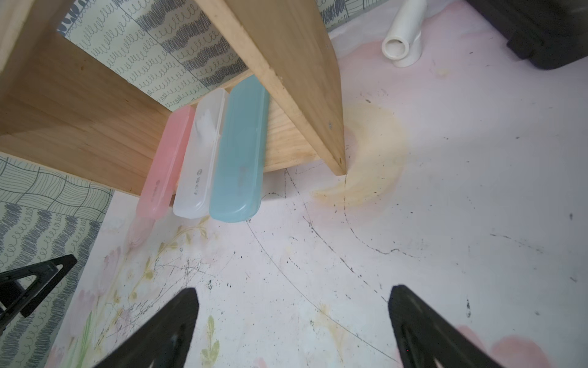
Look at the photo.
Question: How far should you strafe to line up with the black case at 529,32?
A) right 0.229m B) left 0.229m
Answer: A

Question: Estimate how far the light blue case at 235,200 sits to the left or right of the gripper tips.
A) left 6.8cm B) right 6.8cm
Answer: A

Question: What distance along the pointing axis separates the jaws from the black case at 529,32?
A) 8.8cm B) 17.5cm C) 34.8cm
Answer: B

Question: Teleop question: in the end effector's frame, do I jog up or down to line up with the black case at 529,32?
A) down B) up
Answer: B

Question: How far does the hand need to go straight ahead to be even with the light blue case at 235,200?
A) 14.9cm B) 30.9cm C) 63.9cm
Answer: A

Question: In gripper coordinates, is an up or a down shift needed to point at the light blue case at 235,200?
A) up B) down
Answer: B

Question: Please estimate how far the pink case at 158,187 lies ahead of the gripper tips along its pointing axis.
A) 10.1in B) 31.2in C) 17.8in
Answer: A

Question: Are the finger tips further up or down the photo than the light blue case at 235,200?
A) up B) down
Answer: B

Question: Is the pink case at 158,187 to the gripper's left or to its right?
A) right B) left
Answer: B

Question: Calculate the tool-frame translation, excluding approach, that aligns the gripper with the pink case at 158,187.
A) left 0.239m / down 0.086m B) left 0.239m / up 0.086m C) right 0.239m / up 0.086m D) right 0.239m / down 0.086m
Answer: A

